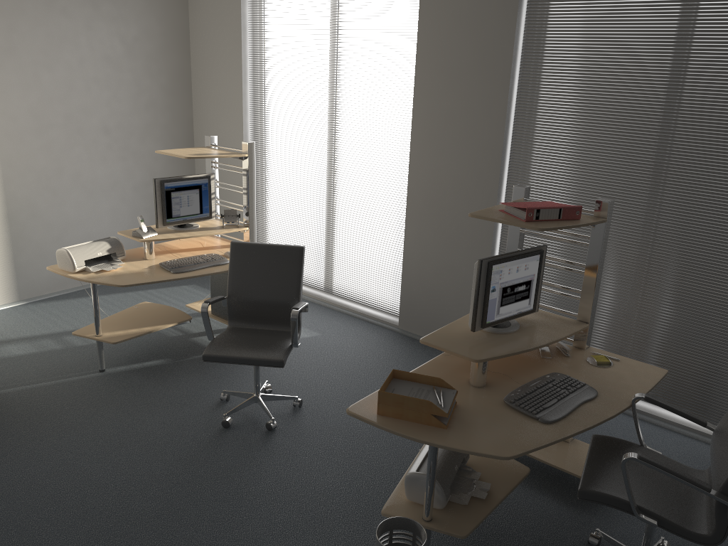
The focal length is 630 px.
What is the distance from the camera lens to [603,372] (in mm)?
3225

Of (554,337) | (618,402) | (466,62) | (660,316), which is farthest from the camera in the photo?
(466,62)

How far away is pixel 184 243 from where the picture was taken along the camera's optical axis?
5.13m

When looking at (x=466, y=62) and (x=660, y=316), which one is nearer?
(x=660, y=316)

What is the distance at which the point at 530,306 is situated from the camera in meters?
3.36

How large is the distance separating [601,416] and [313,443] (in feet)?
5.63

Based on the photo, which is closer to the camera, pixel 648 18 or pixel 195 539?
pixel 195 539

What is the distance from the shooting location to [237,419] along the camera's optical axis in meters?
4.01

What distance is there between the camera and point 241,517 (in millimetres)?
3148

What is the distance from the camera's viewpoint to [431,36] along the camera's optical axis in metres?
4.63

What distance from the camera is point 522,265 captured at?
321 centimetres

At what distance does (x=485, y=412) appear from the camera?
2.79m

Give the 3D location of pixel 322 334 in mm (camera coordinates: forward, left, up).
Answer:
(5318, 351, -519)

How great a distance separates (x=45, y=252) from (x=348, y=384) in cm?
321

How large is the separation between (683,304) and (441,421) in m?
2.19

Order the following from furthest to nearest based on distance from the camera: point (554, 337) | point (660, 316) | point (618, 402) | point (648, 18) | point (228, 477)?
point (660, 316) > point (648, 18) > point (228, 477) > point (554, 337) > point (618, 402)

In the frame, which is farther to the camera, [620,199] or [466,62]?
[466,62]

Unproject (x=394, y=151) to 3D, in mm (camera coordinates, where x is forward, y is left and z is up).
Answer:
(5161, -253, 992)

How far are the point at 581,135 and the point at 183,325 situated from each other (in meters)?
3.49

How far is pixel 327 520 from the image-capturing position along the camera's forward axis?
10.3ft

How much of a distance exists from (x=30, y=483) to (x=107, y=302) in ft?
8.78

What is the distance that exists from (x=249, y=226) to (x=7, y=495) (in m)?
2.56

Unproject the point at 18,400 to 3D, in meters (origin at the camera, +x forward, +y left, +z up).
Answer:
(4.11, 2.25, -0.83)
